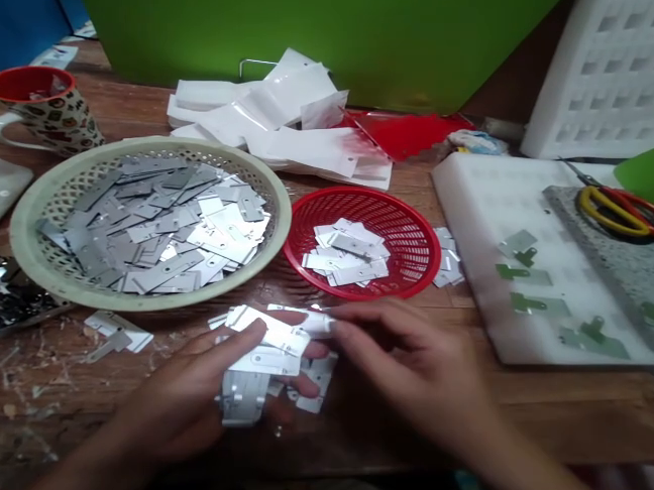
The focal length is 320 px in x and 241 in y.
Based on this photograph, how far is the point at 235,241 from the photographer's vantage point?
1.002ft

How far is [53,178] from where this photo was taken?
0.256 meters

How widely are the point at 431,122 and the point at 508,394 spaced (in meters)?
0.534

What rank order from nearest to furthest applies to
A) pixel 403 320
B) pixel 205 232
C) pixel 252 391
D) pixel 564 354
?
pixel 403 320
pixel 252 391
pixel 205 232
pixel 564 354

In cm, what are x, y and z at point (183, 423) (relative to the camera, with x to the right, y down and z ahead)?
(-9.2, 14.9, 22.1)

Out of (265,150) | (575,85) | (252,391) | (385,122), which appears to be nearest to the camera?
(252,391)

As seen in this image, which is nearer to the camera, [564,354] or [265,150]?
[564,354]

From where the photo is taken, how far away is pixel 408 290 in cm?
31.5

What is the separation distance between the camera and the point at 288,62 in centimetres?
41.6

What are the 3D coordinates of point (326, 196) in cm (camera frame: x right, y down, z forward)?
(0.0, -7.6, 36.7)

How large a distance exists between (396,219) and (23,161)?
492 millimetres

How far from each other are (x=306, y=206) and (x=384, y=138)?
276 mm

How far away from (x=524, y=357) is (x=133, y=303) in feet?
1.181

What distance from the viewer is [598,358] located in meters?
0.340

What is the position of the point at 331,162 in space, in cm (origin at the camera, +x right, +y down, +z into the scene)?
(0.7, -14.5, 40.4)

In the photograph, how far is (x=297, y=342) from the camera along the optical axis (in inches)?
10.60

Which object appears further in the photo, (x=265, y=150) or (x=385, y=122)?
(x=385, y=122)

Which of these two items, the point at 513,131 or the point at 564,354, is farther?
the point at 513,131

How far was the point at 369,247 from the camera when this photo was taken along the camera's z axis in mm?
385

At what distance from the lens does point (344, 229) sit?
0.401 meters

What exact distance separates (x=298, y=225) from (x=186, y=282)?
0.498ft

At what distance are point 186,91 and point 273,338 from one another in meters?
0.452

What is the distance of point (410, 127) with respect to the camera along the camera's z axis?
554 mm
